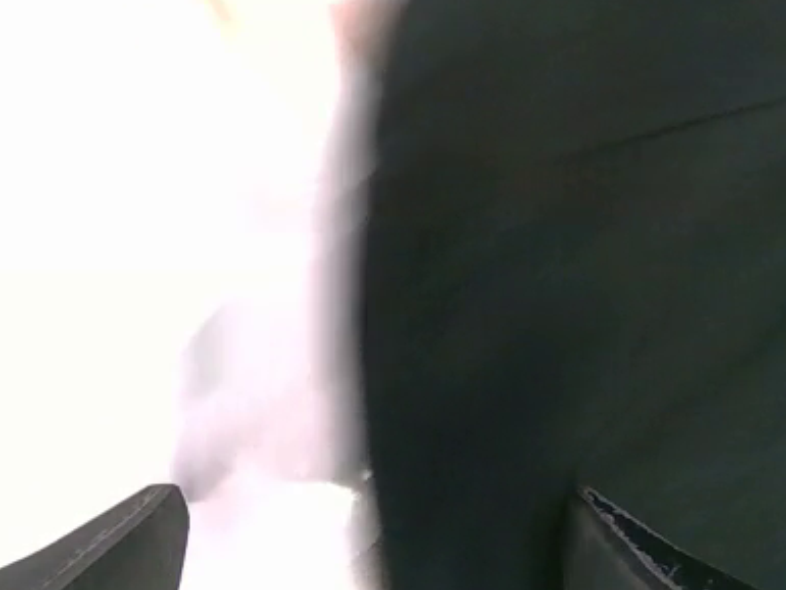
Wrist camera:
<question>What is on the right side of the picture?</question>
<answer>Dark, fabric-like material</answer>
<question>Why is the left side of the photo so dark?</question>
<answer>The left side isn't dark; it is very bright and mostly white.</answer>
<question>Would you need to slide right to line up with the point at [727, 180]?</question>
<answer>Yes.</answer>
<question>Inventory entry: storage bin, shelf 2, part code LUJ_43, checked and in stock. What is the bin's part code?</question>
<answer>The part code is LUJ_43.</answer>
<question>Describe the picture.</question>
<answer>A blurry close-up shows a dark, cloth-like surface beside a bright, washed-out white area, with two dark gripper fingertips at the bottom edge.</answer>
